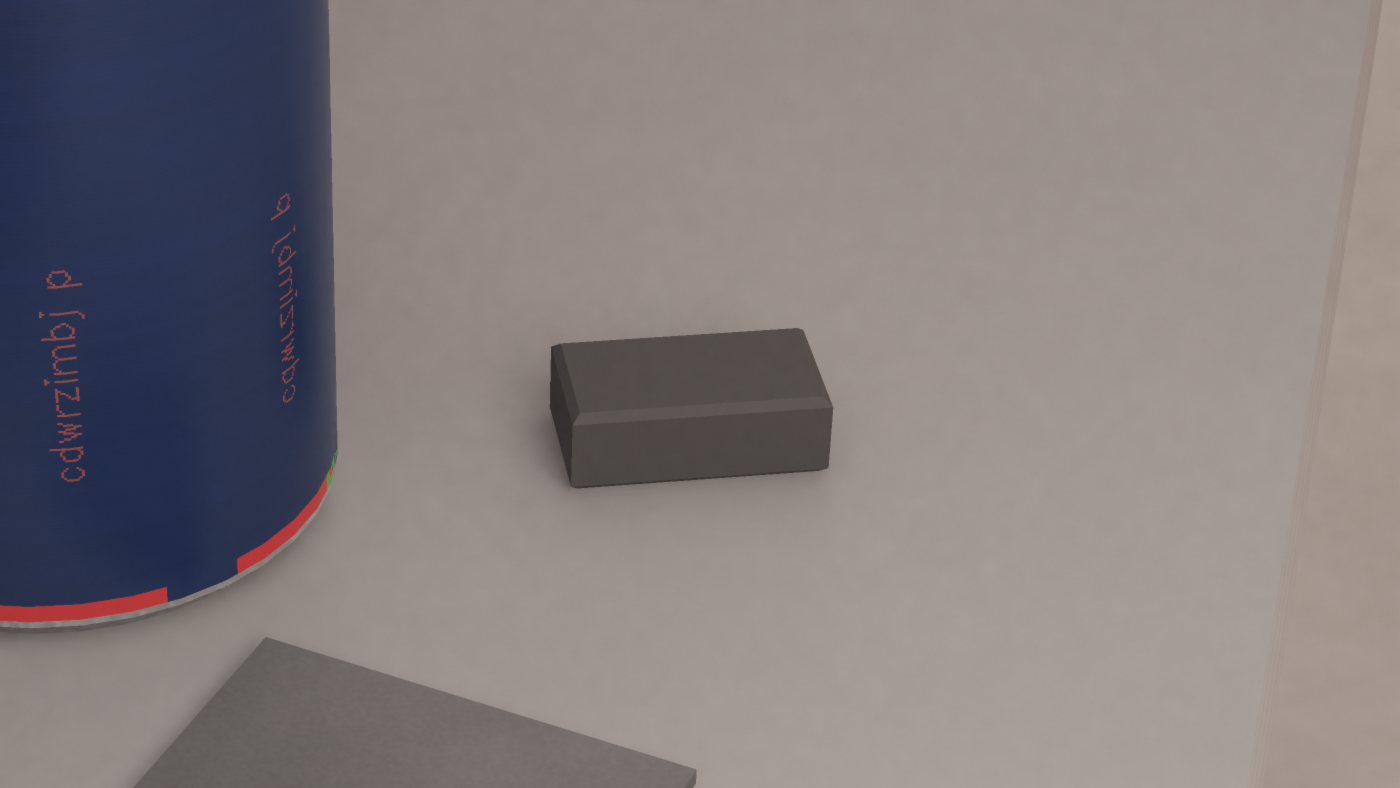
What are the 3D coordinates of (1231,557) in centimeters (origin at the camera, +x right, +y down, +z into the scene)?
(7.1, 2.2, 45.3)

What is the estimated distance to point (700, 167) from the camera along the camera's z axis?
533mm

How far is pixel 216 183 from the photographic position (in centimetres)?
39.9

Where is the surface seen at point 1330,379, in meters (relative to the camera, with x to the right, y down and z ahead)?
(0.305, -0.007, 1.632)

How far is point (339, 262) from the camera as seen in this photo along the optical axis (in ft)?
1.658

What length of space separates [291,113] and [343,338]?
8.5 cm

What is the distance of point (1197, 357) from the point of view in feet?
1.620

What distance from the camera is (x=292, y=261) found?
1.371ft

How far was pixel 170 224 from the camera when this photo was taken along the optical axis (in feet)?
1.304

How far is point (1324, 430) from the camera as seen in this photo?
5.233 feet

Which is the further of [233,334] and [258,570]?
[258,570]

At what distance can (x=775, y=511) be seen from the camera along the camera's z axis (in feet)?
1.500

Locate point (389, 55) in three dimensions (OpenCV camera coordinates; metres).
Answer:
(-0.051, -0.056, 0.560)

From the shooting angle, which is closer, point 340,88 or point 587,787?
point 587,787

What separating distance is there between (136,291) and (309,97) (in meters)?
0.033

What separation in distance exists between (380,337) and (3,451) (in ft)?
0.298

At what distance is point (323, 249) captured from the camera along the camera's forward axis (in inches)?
16.86

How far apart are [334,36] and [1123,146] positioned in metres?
0.132

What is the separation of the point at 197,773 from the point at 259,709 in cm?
1.4

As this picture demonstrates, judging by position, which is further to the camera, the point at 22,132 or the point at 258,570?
the point at 258,570

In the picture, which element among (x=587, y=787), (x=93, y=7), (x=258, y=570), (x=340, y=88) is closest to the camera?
(x=93, y=7)

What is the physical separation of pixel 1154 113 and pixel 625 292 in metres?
0.105

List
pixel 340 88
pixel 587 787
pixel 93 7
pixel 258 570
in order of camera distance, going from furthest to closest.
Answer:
1. pixel 340 88
2. pixel 258 570
3. pixel 587 787
4. pixel 93 7
